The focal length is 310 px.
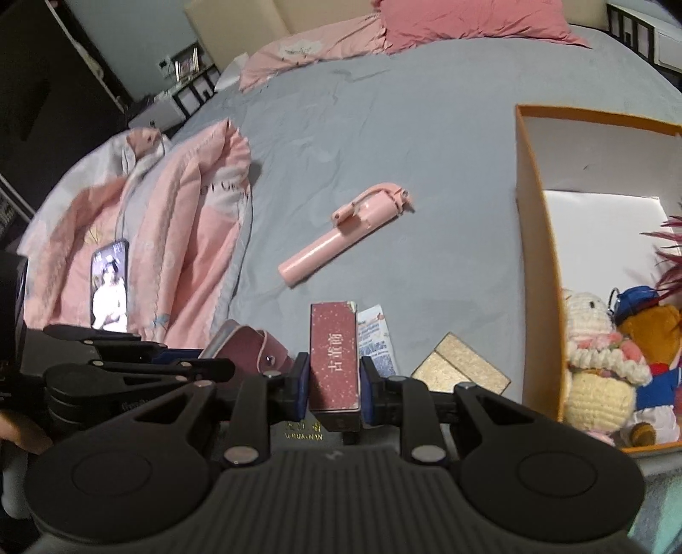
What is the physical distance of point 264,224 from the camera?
0.48 m

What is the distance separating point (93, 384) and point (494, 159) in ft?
1.62

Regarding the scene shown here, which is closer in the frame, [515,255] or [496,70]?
[515,255]

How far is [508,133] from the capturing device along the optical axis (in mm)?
407

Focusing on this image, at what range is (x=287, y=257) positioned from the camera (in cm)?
42.3

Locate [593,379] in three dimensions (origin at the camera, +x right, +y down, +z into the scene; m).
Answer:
(0.160, 0.058, 0.142)

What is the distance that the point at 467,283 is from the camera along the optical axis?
0.998ft

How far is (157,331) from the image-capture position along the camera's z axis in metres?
0.36

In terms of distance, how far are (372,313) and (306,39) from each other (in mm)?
1254

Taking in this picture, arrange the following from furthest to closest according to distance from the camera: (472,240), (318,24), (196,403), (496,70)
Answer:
(318,24) → (496,70) → (472,240) → (196,403)

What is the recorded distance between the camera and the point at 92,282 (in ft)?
1.21

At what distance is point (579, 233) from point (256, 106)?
95.2cm

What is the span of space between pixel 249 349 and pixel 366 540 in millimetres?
224

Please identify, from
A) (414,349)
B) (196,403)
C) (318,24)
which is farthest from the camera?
(318,24)

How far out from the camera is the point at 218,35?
45.34 inches

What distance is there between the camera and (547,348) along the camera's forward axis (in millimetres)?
161

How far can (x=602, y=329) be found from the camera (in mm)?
162

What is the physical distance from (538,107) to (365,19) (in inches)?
43.39

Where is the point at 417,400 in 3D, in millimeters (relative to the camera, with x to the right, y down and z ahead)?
(22, 31, 81)

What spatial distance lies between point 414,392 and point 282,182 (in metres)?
0.51

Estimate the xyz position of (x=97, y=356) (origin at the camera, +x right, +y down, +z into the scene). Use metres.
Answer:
(-0.146, 0.043, 0.153)

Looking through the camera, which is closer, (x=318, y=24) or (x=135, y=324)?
(x=135, y=324)

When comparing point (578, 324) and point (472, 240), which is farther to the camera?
point (472, 240)
